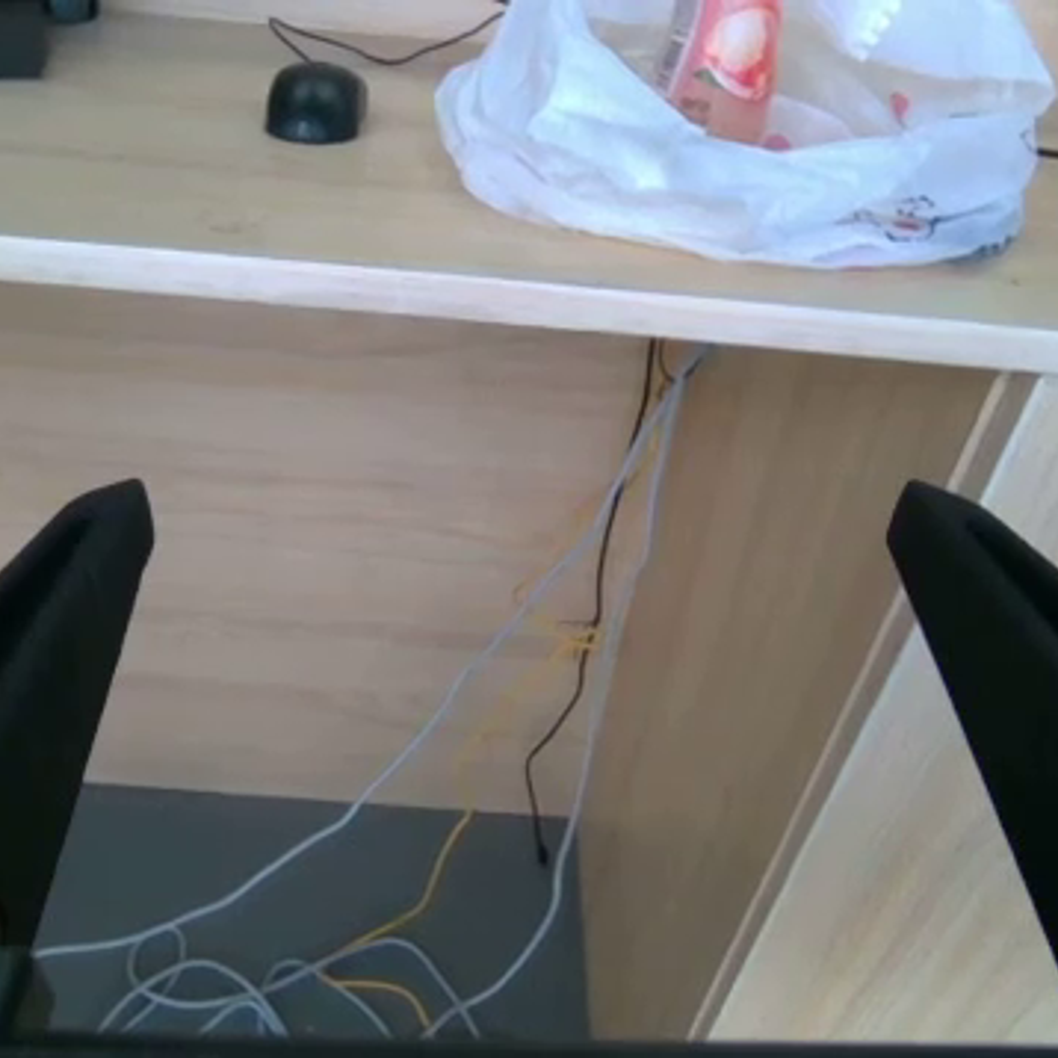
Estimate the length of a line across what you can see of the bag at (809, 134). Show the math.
Actual size ≈ 28.9 cm
Edges: (441, 134), (1032, 134)
Size in the image = 1032 − 441 = 591 px
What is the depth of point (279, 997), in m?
1.114
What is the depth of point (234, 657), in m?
1.164
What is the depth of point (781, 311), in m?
0.402
